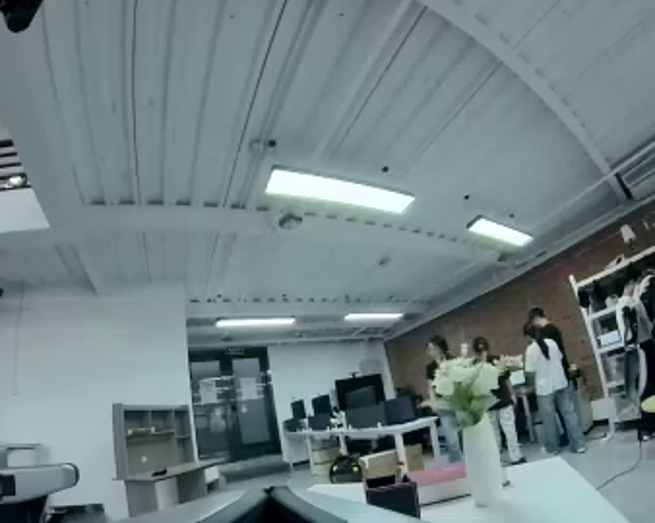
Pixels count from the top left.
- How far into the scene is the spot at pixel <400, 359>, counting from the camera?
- Approx. 560 cm
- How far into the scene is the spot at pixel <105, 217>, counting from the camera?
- Approx. 204 cm
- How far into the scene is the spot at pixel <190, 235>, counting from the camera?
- Approx. 277 cm
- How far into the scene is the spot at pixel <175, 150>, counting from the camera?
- Approx. 197 cm
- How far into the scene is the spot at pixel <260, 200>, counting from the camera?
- Approx. 268 cm
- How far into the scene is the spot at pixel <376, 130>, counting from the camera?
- Approx. 234 cm
